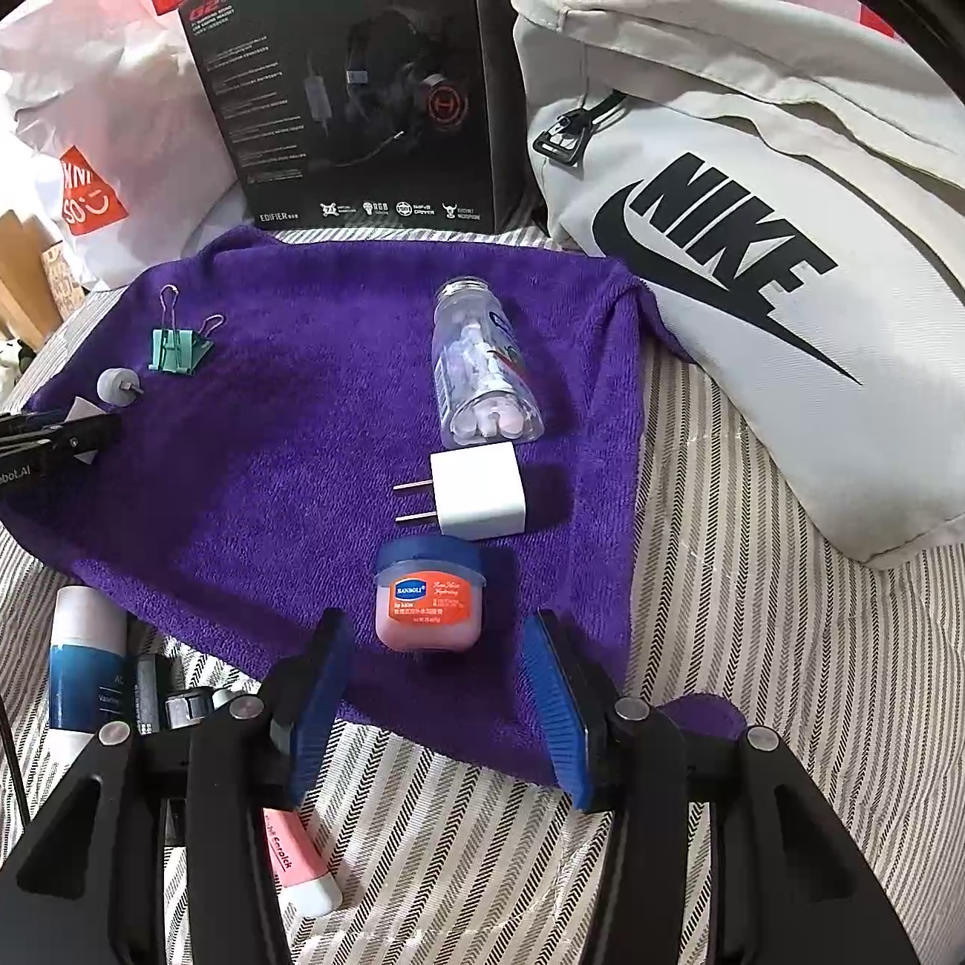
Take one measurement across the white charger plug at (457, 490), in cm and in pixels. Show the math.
True size ≈ 3.0 cm
Edges: (452, 450), (464, 539)
Apparent size = sqrt((464 - 452)^2 + (539 - 450)^2) = 90 px
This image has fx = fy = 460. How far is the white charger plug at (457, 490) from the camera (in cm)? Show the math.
Distance from the camera = focal length * true size / apparent size = 460 * 3.0 / 90 = 15.3 cm
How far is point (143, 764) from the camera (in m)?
0.060
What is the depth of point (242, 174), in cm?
26.8
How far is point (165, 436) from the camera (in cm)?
20.9
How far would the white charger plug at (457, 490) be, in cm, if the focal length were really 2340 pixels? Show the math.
Distance from the camera = focal length * true size / apparent size = 2340 * 3.0 / 90 = 78.0 cm
